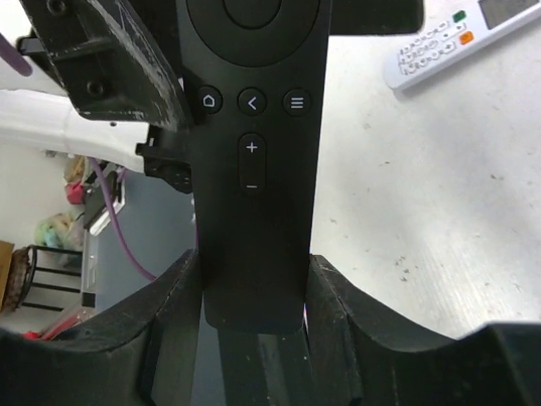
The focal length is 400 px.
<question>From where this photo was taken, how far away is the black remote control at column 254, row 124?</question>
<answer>~11.2cm</answer>
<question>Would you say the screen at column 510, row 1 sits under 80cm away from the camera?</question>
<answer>yes</answer>
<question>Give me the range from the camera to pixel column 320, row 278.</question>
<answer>~11.7cm</answer>
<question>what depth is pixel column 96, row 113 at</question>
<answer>~15.2cm</answer>
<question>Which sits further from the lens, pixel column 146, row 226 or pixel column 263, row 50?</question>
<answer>pixel column 146, row 226</answer>
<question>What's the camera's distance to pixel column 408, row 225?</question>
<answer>~35.2cm</answer>
